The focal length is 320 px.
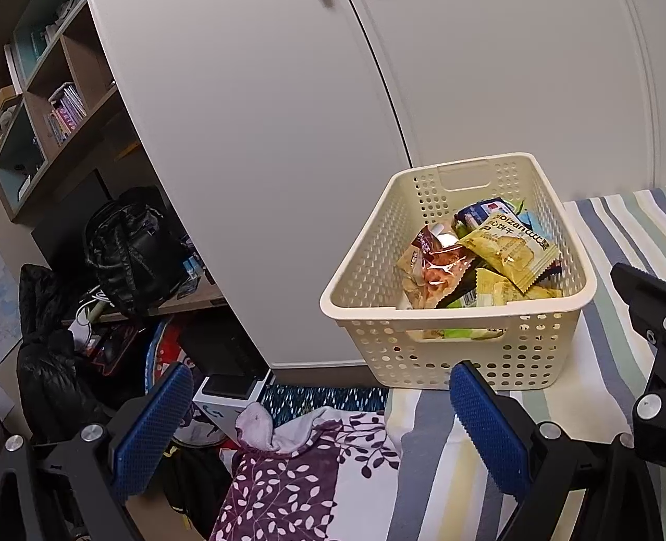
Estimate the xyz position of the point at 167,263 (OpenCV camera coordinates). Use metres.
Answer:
(-0.466, -0.021, 0.820)

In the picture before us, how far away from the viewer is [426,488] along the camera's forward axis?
0.491ft

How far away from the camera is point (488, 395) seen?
8.7cm

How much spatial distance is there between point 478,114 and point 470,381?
1.319 feet

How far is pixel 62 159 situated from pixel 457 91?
132.3cm

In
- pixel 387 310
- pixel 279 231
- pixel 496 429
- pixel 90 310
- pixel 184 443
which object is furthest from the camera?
pixel 90 310

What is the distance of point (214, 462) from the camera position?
87.0 centimetres

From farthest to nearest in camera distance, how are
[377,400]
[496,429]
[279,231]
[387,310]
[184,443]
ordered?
[184,443] → [377,400] → [279,231] → [387,310] → [496,429]

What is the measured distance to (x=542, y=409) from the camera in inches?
7.34

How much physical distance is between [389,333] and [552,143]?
38.7cm

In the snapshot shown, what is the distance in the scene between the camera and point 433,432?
7.79 inches

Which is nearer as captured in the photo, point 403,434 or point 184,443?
point 403,434

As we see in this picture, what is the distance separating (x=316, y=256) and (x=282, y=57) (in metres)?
0.338

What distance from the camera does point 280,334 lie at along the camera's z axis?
2.332 ft

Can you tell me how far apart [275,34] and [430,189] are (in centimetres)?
31.3

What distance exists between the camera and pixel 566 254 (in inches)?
7.82

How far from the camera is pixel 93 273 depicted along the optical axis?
2.340 feet

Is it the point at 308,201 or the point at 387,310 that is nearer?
the point at 387,310

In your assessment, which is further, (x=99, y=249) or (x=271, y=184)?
(x=99, y=249)

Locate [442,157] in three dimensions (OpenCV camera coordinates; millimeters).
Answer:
(157, -161, 420)

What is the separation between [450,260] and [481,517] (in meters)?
0.199

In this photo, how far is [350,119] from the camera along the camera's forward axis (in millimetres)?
419

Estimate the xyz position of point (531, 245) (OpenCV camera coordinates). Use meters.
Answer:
(0.150, -0.019, 0.209)
